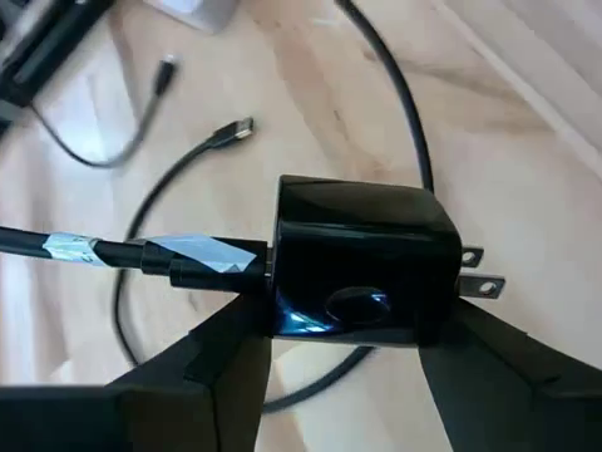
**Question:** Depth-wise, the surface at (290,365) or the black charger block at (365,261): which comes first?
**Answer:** black charger block at (365,261)

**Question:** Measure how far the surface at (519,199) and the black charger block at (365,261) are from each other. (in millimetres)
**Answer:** 136

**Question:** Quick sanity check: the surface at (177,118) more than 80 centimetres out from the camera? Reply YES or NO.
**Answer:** NO.

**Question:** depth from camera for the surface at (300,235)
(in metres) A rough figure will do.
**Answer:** 0.08

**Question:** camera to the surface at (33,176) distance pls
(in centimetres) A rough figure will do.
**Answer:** 45

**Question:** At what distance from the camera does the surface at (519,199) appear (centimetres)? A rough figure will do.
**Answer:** 19

